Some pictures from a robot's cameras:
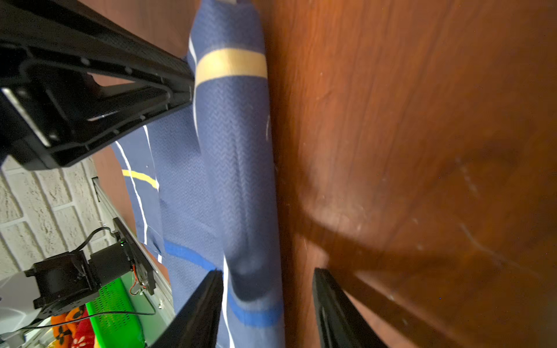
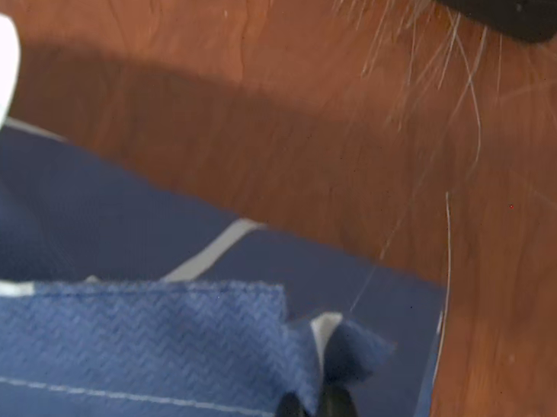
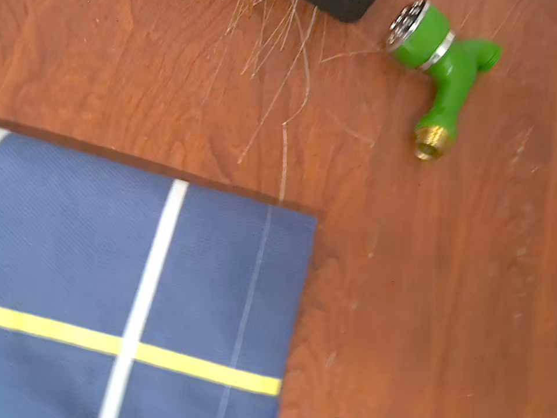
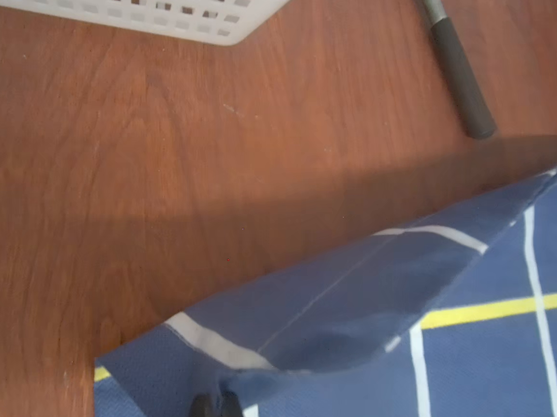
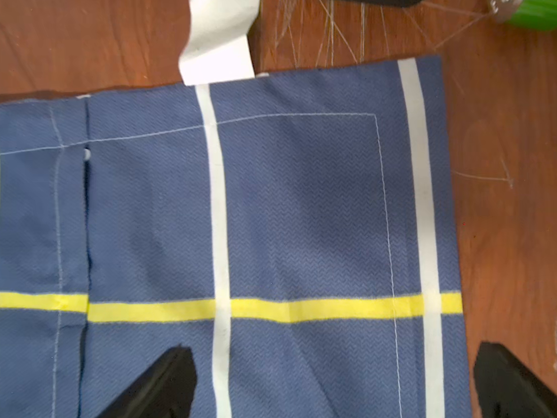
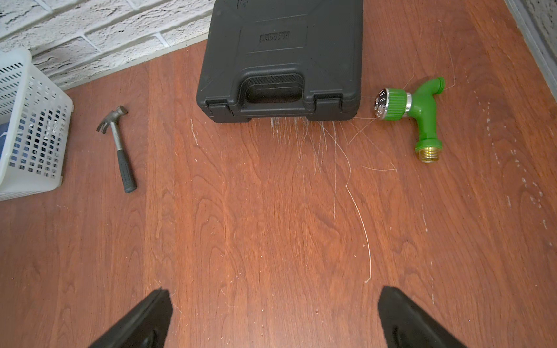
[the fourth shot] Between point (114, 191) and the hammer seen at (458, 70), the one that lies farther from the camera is the hammer seen at (458, 70).
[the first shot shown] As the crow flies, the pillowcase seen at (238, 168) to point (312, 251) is 5.5 centimeters.
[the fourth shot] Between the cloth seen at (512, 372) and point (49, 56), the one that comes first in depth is point (49, 56).
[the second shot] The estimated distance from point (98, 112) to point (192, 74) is 5.4 centimeters.
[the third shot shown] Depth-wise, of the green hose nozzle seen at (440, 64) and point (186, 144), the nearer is point (186, 144).
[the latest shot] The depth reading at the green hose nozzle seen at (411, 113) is 29.5 centimeters.
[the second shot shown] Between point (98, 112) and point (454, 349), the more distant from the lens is point (98, 112).
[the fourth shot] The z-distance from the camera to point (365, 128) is 22.1 centimeters.
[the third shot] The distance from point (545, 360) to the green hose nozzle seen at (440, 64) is 21.5 centimeters.
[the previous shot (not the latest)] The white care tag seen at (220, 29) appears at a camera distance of 18.6 centimeters.
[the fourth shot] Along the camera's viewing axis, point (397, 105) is 23.5 centimeters out.
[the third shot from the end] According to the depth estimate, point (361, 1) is 23.7 centimeters from the camera.
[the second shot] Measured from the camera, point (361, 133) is 26.5 centimeters away.
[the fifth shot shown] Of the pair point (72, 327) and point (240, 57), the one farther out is point (72, 327).
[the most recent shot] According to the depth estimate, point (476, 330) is 23.6 centimeters from the camera.
